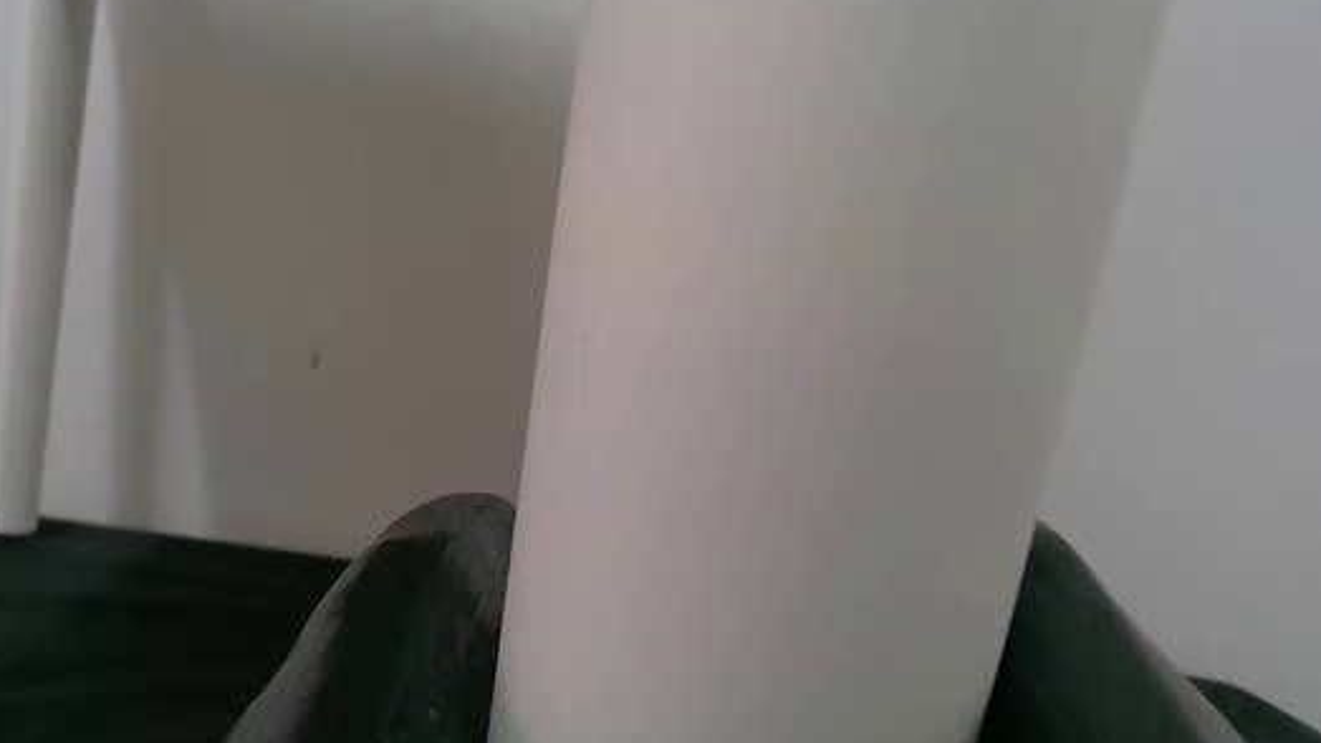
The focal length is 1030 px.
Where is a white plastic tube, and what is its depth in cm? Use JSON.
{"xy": [870, 36], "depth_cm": 5.6}
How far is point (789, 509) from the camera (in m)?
0.06
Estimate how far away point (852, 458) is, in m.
0.06
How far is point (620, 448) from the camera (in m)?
0.06
